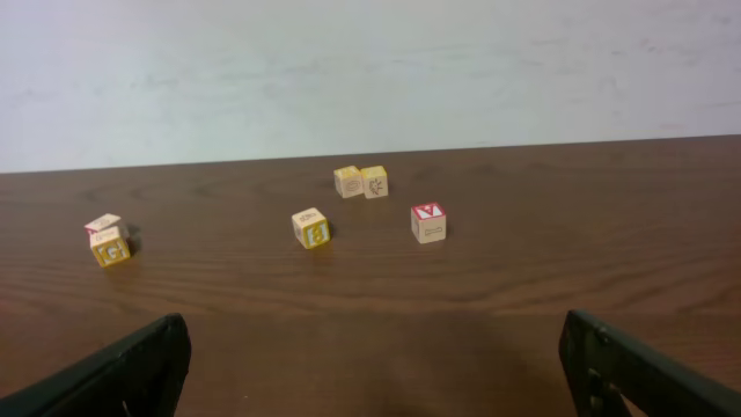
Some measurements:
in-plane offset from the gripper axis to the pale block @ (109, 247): 28.7 centimeters to the left, 14.1 centimeters down.
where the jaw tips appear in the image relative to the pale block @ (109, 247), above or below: Below.
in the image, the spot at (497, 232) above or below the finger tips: Above.
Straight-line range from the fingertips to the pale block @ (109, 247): 42.7 centimeters.
